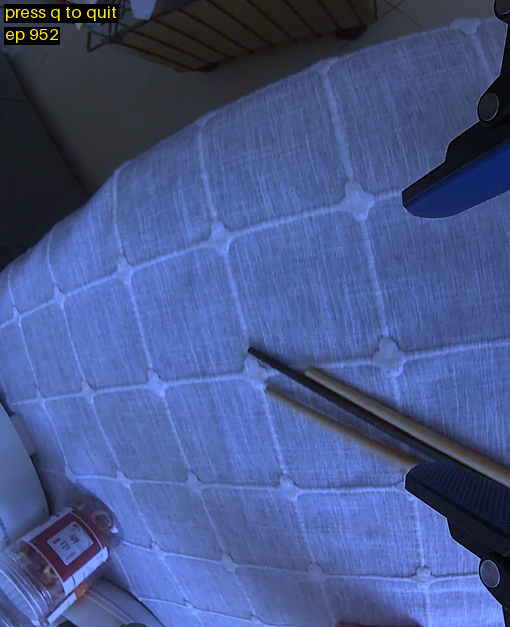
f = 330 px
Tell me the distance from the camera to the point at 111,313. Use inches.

9.6

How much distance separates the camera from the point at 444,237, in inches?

5.9

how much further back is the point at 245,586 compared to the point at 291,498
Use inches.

1.4

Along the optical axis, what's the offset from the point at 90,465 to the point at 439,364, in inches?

-5.2

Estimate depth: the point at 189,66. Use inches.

18.4

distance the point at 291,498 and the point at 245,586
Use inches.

4.4

